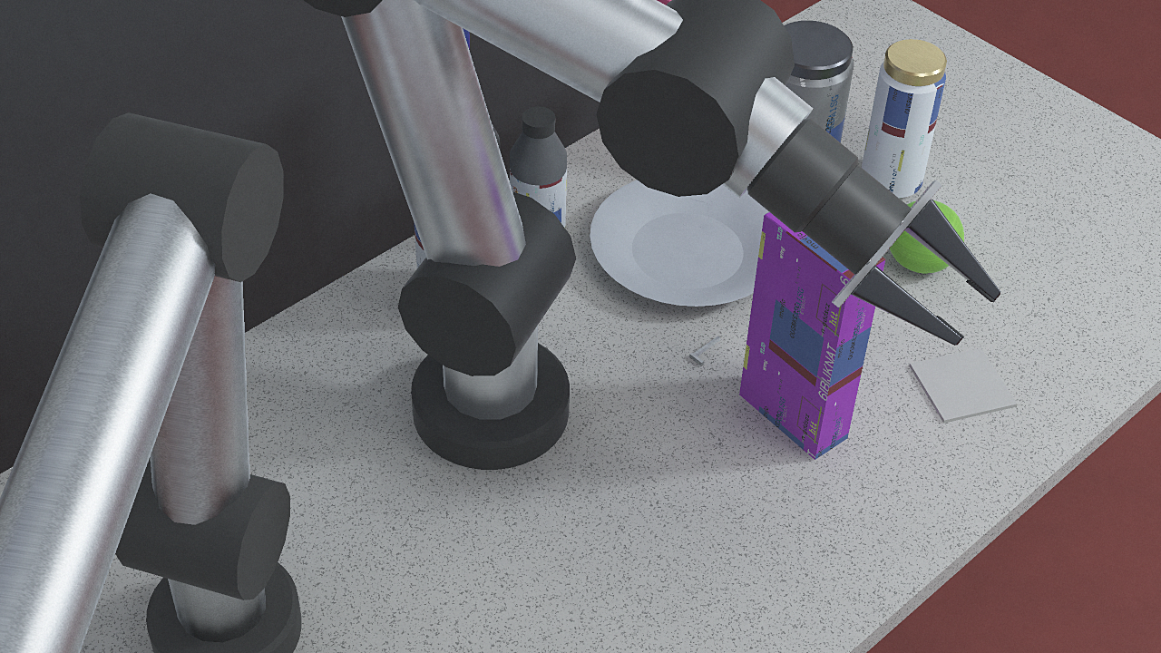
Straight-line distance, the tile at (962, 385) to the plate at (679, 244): 0.3 m.
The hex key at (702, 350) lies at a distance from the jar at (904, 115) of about 0.3 m.
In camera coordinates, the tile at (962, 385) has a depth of 1.5 m.
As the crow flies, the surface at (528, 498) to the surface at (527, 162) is 0.3 m.
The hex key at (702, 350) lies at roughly 1.5 m from the camera.
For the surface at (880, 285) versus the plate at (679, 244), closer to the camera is the surface at (880, 285).
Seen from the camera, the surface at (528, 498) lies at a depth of 1.4 m.
